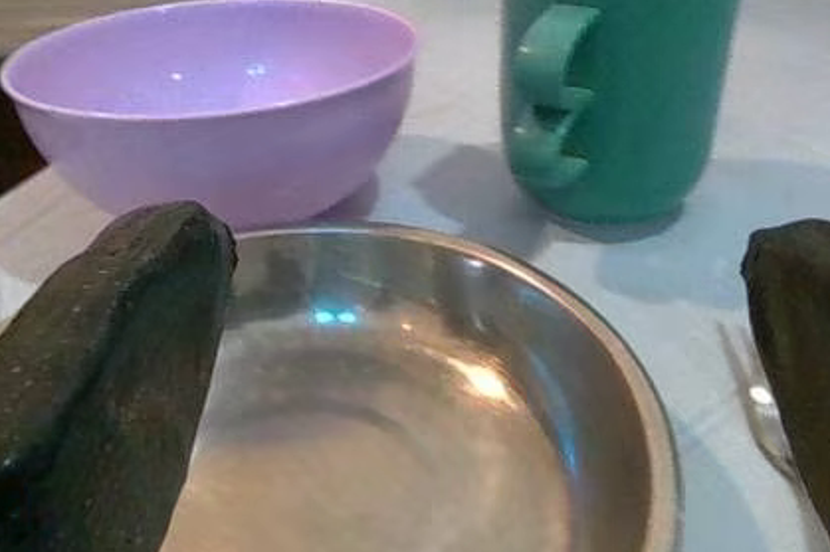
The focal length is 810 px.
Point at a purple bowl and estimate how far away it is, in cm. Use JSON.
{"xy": [302, 66], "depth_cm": 34.2}
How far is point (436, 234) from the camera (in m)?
0.230
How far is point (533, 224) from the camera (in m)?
0.297
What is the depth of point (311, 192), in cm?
25.4
